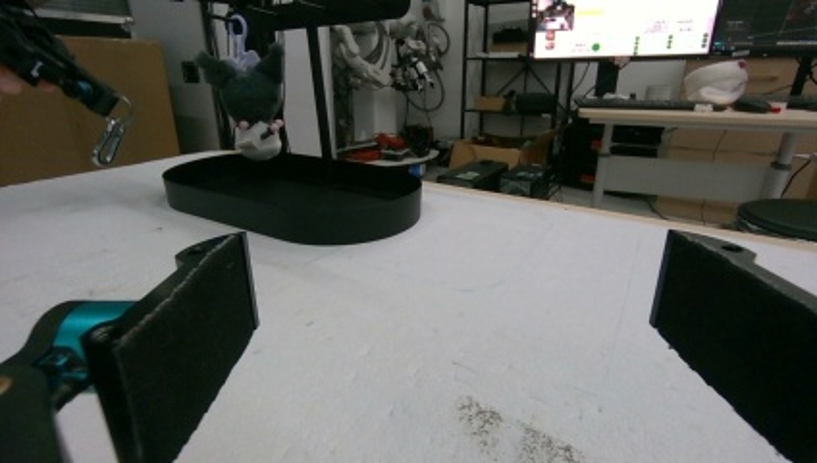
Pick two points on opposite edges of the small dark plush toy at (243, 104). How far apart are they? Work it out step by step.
Real span ≈ 10.6 cm
Opposite edges: (239, 60), (249, 156)
Span in the image = sqrt((249 - 239)^2 + (156 - 60)^2) = 97 px
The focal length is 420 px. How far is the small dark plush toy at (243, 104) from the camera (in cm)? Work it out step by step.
Depth = focal length * real span / span in the image = 420 * 10.6 / 97 = 45.9 cm
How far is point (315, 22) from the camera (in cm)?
40.9
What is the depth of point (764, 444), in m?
0.16
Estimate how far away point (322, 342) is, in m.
0.22
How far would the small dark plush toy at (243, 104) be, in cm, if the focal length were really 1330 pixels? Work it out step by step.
Depth = focal length * real span / span in the image = 1330 * 10.6 / 97 = 145.3 cm
